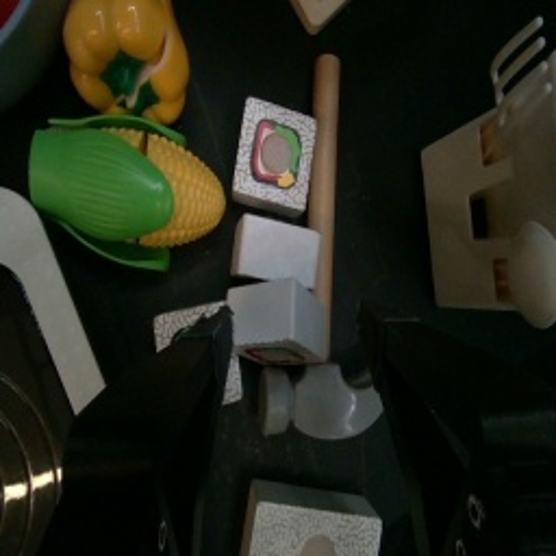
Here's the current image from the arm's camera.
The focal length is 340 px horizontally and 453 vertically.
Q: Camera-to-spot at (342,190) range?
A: 20.5 cm
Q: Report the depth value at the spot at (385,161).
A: 21.2 cm
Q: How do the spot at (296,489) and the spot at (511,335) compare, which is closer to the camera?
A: the spot at (296,489)
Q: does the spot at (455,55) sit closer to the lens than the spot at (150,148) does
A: nope
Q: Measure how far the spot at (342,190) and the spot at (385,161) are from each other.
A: 3.3 cm
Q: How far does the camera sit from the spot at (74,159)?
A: 13.7 cm
